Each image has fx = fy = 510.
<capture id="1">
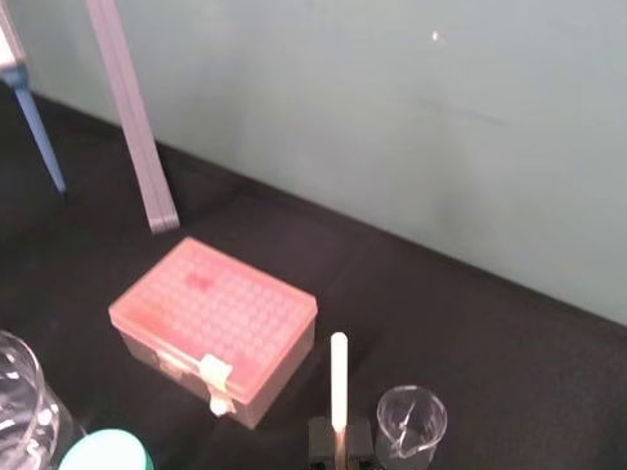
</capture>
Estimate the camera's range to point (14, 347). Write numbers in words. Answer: twenty-four centimetres
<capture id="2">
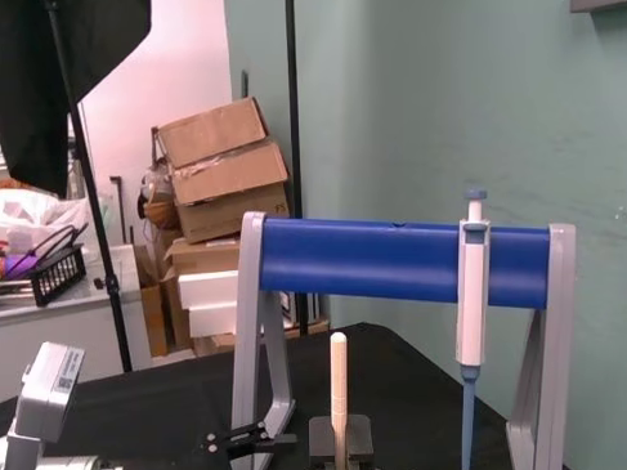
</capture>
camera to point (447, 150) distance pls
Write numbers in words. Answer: one hundred eight centimetres
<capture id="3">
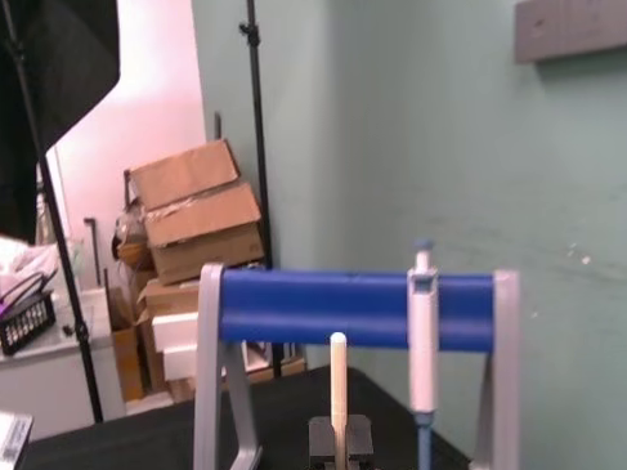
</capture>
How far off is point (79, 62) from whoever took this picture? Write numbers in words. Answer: one hundred twelve centimetres
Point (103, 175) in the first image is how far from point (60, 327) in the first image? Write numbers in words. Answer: nineteen centimetres
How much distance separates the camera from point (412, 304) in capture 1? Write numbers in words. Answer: forty-one centimetres
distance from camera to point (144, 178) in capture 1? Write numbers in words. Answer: forty-three centimetres
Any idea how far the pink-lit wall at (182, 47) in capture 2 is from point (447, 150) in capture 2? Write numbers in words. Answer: one hundred eighty-nine centimetres
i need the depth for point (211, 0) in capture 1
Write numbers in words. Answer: seventy-six centimetres
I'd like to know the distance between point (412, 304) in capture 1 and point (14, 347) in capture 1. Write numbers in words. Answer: twenty-eight centimetres
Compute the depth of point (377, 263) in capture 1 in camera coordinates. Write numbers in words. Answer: forty-four centimetres
